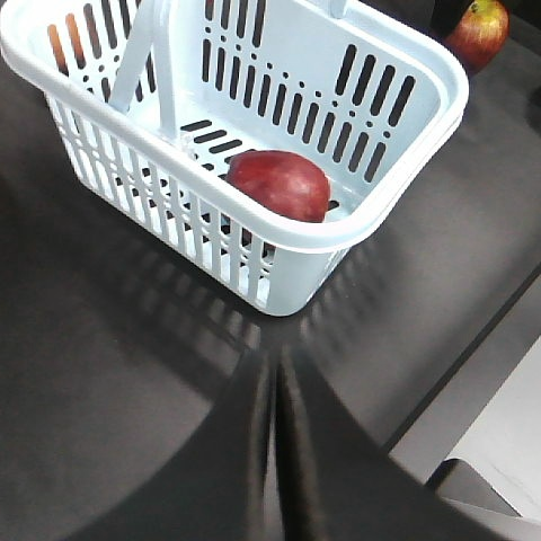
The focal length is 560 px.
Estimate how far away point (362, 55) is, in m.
0.41
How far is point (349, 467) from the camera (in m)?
0.07
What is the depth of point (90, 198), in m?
0.46
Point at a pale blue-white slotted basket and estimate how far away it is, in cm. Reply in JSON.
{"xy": [380, 220], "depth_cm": 31.2}
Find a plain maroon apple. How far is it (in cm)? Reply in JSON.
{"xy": [278, 184], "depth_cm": 40.1}
